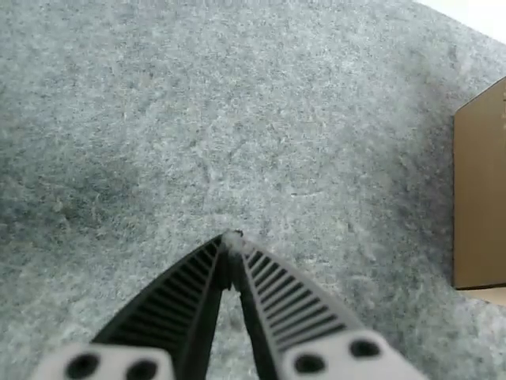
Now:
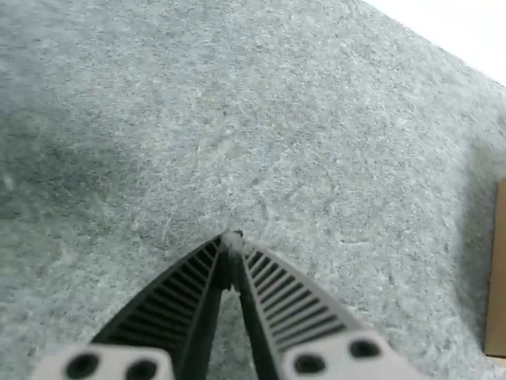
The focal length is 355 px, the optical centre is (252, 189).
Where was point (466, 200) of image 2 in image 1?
[422, 138]
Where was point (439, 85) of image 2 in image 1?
[384, 23]
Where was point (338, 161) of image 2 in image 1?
[283, 112]
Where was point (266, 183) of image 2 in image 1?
[205, 143]
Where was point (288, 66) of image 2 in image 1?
[218, 18]
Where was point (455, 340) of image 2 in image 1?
[422, 279]
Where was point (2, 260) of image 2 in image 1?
out of view
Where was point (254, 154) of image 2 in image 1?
[189, 115]
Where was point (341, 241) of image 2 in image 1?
[293, 194]
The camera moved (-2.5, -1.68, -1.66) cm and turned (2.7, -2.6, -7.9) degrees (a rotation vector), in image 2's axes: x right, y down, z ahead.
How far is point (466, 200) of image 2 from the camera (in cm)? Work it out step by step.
Match in image 1: (422, 138)
Lens distortion: small
Corrected for the turn = (422, 138) rotated by (-2.7, 2.6, 7.9) degrees = (446, 179)
Disparity in y = 179 - 200 = -21 px
Pixels from centre = 179 - 189 = -10 px
Depth = (focal length · move down - pixels from centre · move ahead) / disparity = (355 · (-1.68) - (-10) · (-1.66)) / (-21) = (-596.4 - 16.6) / (-21) = -613 / (-21) = 29.2 cm
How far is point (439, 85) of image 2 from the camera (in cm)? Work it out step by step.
Match in image 1: (384, 23)
Lens distortion: small
Corrected for the turn = (384, 23) rotated by (-2.7, 2.6, 7.9) degrees = (420, 61)
Disparity in y = 61 - 85 = -24 px
Pixels from centre = 61 - 189 = -128 px
Depth = (focal length · move down - pixels from centre · move ahead) / disparity = (355 · (-1.68) - (-128) · (-1.66)) / (-24) = (-596.4 - 212.48) / (-24) = -808.88 / (-24) = 33.7 cm
